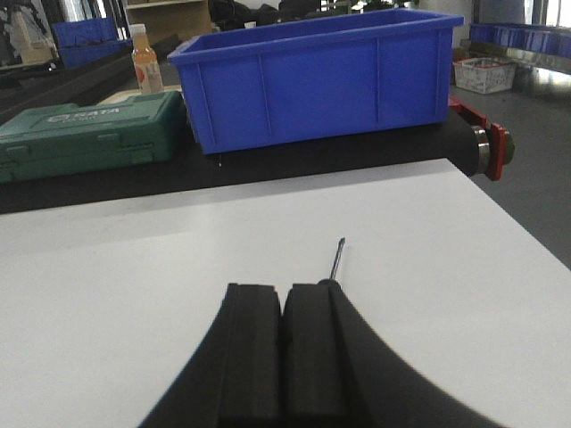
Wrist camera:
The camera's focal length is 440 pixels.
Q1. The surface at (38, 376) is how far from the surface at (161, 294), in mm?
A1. 137 mm

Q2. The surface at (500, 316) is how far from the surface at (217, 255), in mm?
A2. 322 mm

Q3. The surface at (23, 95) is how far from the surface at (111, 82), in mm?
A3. 287 mm

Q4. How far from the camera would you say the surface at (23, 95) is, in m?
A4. 1.499 m

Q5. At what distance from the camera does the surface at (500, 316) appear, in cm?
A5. 40.2 cm

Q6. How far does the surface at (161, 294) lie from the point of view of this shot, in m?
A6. 0.496 m

